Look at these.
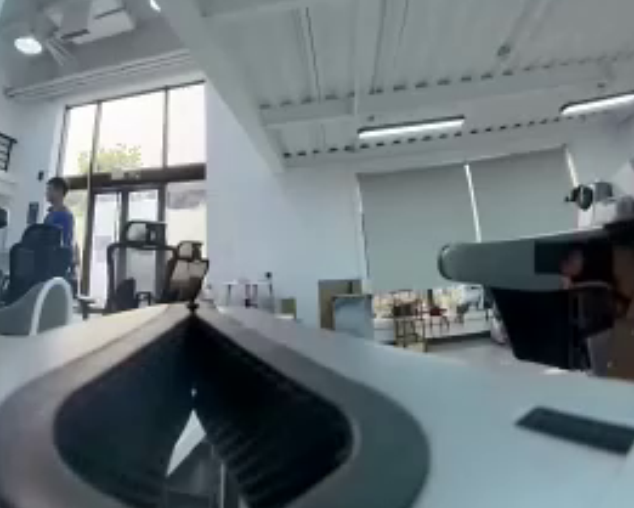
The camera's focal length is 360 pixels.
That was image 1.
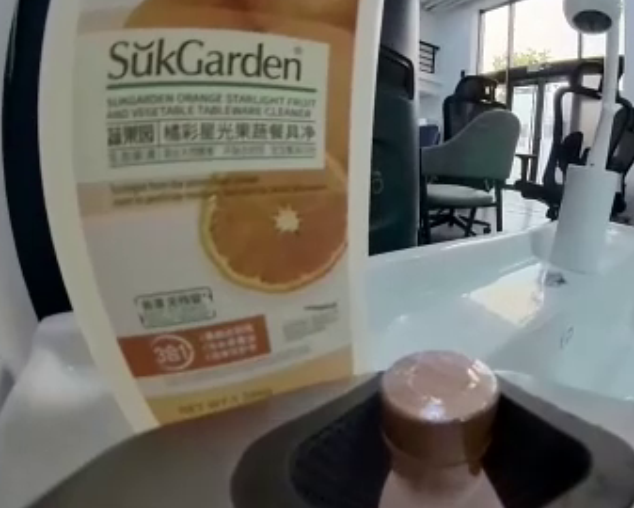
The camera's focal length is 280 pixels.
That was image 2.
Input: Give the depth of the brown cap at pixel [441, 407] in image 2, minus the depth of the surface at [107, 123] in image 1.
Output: -540 centimetres
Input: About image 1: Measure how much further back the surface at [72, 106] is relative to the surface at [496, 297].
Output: about 516 centimetres
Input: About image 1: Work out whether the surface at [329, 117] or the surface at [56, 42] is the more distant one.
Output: the surface at [56, 42]
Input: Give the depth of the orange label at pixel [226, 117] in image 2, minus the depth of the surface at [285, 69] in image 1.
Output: -290 centimetres
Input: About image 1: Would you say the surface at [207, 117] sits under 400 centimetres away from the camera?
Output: no
